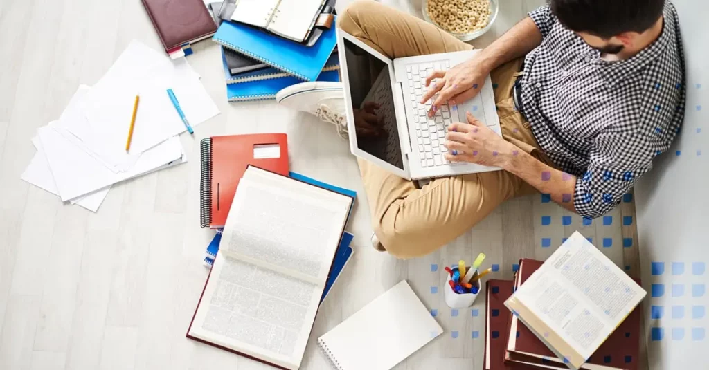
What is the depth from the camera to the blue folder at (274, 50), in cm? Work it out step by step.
Edges: (213, 39), (336, 38)
True span parallel to the image plane: about 36.9 cm
Apparent span = sqrt((336 - 213)^2 + (39 - 38)^2) = 123 px
Focal length: about 580 px
Distance = focal length * true span / apparent span = 580 * 36.9 / 123 = 174.0 cm
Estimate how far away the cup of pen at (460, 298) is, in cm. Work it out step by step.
Edges: (443, 291), (481, 291)
True span parallel to the image plane: about 9.8 cm
Apparent span = 481 - 443 = 38 px
Distance = focal length * true span / apparent span = 580 * 9.8 / 38 = 149.6 cm
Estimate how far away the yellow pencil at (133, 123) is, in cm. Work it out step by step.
Edges: (138, 93), (126, 152)
True span parallel to the image plane: about 18.4 cm
Apparent span = sqrt((138 - 126)^2 + (152 - 93)^2) = 60 px
Distance = focal length * true span / apparent span = 580 * 18.4 / 60 = 177.9 cm
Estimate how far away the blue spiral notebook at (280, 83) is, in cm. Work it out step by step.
Edges: (226, 94), (339, 79)
True span parallel to the image plane: about 35.2 cm
Apparent span = sqrt((339 - 226)^2 + (94 - 79)^2) = 114 px
Distance = focal length * true span / apparent span = 580 * 35.2 / 114 = 179.1 cm
